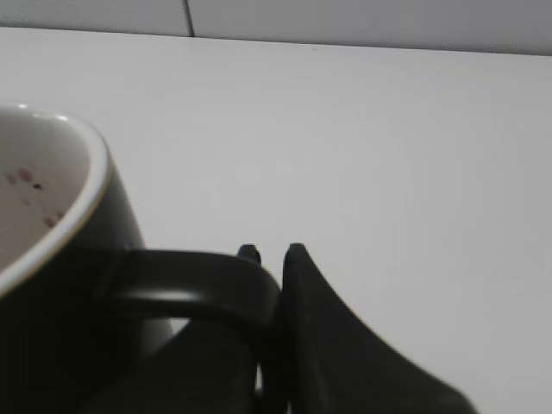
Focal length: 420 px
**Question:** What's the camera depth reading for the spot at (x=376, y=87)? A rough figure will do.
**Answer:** Approximately 26 centimetres

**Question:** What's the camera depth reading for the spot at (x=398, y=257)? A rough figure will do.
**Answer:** Approximately 17 centimetres

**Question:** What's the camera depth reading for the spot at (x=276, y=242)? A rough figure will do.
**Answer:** Approximately 18 centimetres

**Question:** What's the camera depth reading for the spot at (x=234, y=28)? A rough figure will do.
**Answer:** Approximately 34 centimetres

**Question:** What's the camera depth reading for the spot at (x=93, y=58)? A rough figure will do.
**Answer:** Approximately 32 centimetres

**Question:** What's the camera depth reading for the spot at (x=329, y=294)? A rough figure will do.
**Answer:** Approximately 9 centimetres

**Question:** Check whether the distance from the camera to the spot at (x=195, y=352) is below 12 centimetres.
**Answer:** Yes

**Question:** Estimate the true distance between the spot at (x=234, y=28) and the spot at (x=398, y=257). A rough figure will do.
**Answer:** Approximately 24 centimetres

